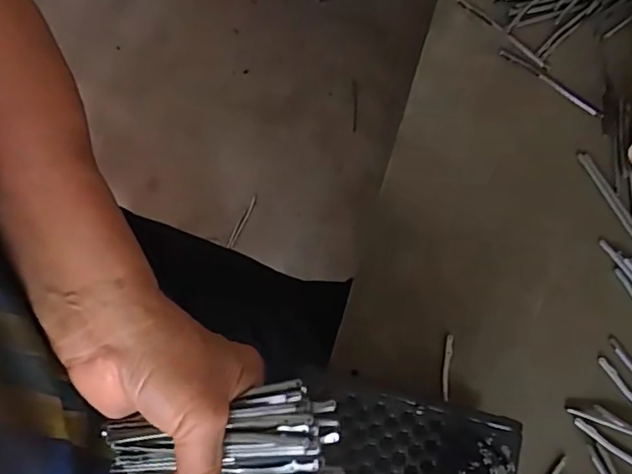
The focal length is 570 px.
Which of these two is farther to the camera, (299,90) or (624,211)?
(299,90)

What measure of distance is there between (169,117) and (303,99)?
0.809 ft

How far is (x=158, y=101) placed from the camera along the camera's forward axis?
1.037 m

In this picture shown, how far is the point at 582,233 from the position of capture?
0.466m

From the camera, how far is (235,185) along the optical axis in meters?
1.003

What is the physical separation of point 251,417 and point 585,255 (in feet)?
1.041

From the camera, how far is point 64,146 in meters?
0.280

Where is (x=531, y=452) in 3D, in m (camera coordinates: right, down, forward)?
(0.161, 0.161, 0.421)

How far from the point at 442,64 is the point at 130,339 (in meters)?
0.369

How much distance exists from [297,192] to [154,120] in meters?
0.294

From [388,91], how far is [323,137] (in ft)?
0.519

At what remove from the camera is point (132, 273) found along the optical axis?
0.272m

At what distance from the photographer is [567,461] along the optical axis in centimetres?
41.9

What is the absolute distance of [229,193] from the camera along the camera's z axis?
39.37 inches

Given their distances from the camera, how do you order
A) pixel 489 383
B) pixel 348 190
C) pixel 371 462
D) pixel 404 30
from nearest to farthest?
pixel 371 462 < pixel 489 383 < pixel 348 190 < pixel 404 30

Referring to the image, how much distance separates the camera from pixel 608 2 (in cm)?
52.3

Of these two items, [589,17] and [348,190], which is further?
[348,190]

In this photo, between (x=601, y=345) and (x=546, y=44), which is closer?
(x=601, y=345)

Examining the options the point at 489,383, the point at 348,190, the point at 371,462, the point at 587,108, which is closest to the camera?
the point at 371,462

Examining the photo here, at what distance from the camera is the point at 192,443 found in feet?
0.877

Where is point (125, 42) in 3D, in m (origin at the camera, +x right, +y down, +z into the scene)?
(-0.357, -0.365, 1.057)

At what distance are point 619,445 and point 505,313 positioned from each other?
0.410ft

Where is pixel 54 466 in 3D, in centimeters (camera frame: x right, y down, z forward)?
(-12.6, 11.1, 27.3)
